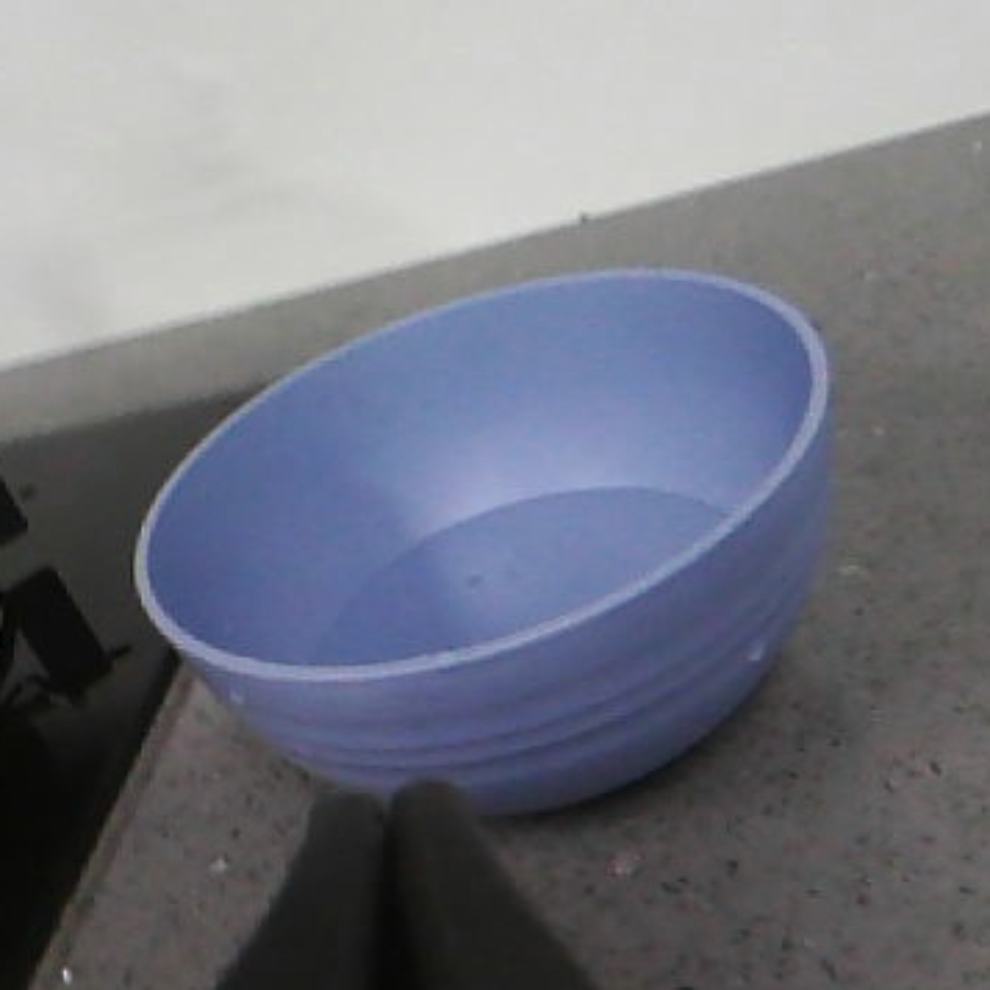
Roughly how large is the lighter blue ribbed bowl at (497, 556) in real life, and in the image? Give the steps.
True size ≈ 12.3 cm
Edges: (189, 660), (828, 447)
Size in pixels = sqrt((828 - 189)^2 + (660 - 447)^2) = 674 px
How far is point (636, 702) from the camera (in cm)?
23.6
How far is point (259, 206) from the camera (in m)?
0.601
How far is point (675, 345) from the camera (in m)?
0.324
